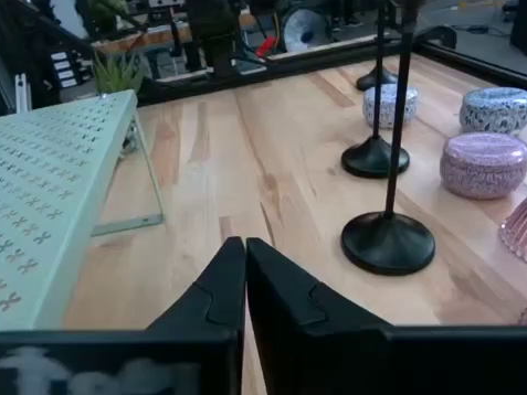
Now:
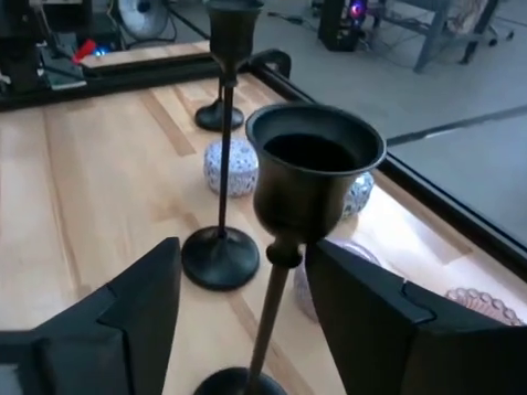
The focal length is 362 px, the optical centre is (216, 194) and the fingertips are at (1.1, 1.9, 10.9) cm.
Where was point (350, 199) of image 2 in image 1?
[506, 113]
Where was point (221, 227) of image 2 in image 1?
[375, 134]
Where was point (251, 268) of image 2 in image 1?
[402, 163]
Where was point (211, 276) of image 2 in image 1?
[366, 162]
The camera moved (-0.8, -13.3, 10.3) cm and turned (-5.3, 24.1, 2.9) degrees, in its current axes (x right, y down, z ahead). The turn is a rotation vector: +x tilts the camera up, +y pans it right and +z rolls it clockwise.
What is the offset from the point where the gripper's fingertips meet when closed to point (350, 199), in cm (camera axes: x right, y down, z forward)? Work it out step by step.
Same point in image 1: (506, 113)
Lens distortion: small
With the camera's turn undone = (506, 113) rotated by (5.3, -24.1, -2.9) degrees = (310, 87)
Disparity in y = 87 - 199 = -112 px
Pixels from centre = 87 - 194 = -107 px
Depth = (focal length × move down - pixels from centre × move ahead) / disparity = (362 × (-13.3) - (-107) × 10.3) / (-112) = (-4814.6 - (-1102.1)) / (-112) = -3712.5 / (-112) = 33.1 cm
Right of the camera = (x - centre x) × depth / focal length = (350 - 216) × 33.1 / 362 = 12.3 cm
Down from the camera = (y - centre y) × depth / focal length = (199 - 194) × 33.1 / 362 = 0.5 cm
Offset = (right, down, depth) - fingertips = (12.3, 0.5, 33.1) - (1.1, 1.9, 10.9) = (11.2, -1.4, 22.2) cm
Is that point where the fingertips would close? no
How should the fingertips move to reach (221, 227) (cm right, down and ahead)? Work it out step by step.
Same point in image 1: (375, 134)
Lens distortion: small
With the camera's turn undone = (375, 134) rotated by (5.3, -24.1, -2.9) degrees = (211, 101)
Disparity in y = 101 - 227 = -126 px
Pixels from centre = 101 - 194 = -93 px
Depth = (focal length × move down - pixels from centre × move ahead) / disparity = (362 × (-13.3) - (-93) × 10.3) / (-126) = (-4814.6 - (-957.9)) / (-126) = -3856.7 / (-126) = 30.6 cm
Right of the camera = (x - centre x) × depth / focal length = (221 - 216) × 30.6 / 362 = 0.4 cm
Down from the camera = (y - centre y) × depth / focal length = (227 - 194) × 30.6 / 362 = 2.8 cm
Offset = (right, down, depth) - fingertips = (0.4, 2.8, 30.6) - (1.1, 1.9, 10.9) = (-0.7, 0.9, 19.7) cm
Is that point where the fingertips would close? no
